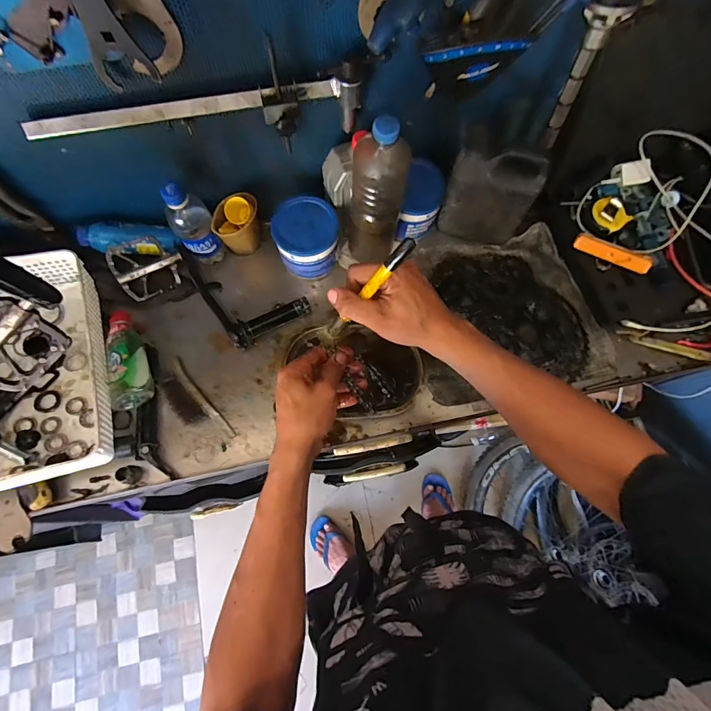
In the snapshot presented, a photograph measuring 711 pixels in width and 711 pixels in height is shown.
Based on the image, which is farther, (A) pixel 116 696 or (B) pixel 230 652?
(A) pixel 116 696

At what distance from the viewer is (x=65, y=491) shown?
0.578 meters

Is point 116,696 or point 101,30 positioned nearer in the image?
point 101,30

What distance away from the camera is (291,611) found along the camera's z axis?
1.201 feet

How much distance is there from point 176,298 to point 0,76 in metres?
0.331

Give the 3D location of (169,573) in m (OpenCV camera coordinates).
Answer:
(-0.622, 0.728, 1.315)

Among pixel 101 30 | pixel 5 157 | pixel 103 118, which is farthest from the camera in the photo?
pixel 5 157

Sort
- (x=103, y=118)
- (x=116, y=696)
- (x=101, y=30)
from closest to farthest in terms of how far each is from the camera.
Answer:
(x=101, y=30)
(x=103, y=118)
(x=116, y=696)

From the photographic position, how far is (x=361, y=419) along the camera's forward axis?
1.992 ft

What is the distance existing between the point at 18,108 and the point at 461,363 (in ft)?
1.859

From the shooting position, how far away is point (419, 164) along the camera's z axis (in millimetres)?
637

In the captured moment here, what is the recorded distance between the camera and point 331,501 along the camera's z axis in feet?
4.336

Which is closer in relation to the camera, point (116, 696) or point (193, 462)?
point (193, 462)

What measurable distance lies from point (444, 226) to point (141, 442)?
60.8cm

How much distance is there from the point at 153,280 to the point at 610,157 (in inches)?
31.30

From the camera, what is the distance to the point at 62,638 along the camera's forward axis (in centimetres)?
124.8

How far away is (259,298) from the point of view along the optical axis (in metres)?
0.694

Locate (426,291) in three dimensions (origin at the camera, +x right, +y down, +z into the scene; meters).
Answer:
(0.072, -0.065, 0.400)

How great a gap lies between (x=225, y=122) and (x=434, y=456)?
46.09 inches

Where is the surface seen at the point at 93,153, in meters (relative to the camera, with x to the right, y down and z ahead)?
(-0.356, -0.275, 0.534)

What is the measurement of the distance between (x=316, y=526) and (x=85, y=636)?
803 millimetres

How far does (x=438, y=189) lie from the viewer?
0.654 metres

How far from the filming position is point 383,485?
1382 mm
